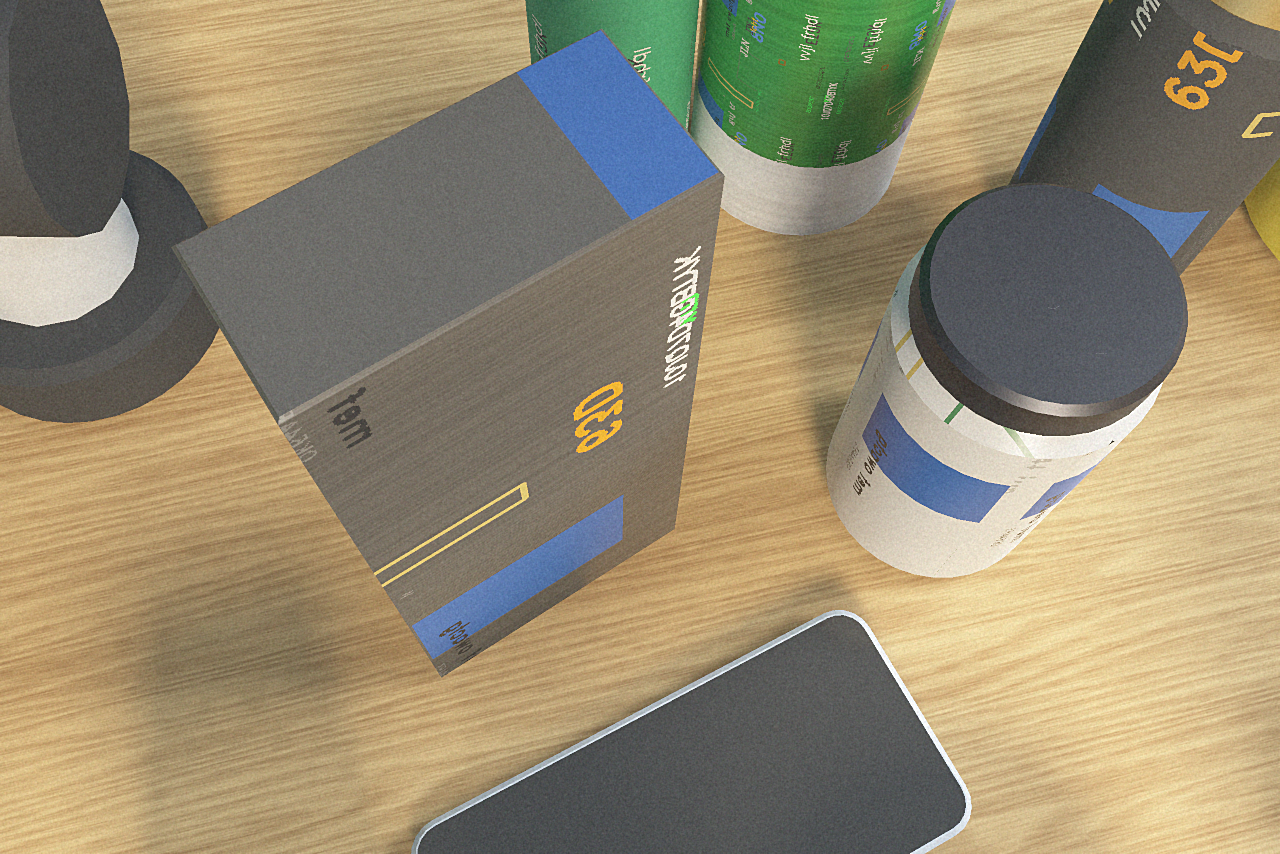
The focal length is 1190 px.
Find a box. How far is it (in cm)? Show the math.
Position in the image: (485, 337)
Endpoints: (303, 464), (721, 197)
Size in pixels = sqrt((721 - 303)^2 + (464 - 197)^2) = 496 px
Real size: about 8.5 cm
Depth = focal length * real size / size in pixels = 1190 * 8.5 / 496 = 20.4 cm
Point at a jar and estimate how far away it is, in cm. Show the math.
Position in the image: (1002, 375)
Endpoints: (891, 298), (1100, 461)
Size in pixels = sqrt((1100 - 891)^2 + (461 - 298)^2) = 265 px
Real size: about 6.3 cm
Depth = focal length * real size / size in pixels = 1190 * 6.3 / 265 = 28.3 cm
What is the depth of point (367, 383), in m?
0.189
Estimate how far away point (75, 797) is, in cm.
34.1
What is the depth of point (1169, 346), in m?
0.267
